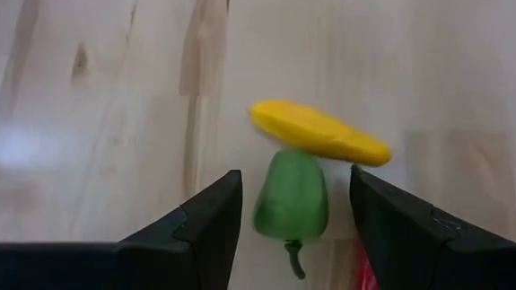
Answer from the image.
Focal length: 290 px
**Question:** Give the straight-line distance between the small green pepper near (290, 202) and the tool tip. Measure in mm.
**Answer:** 8 mm

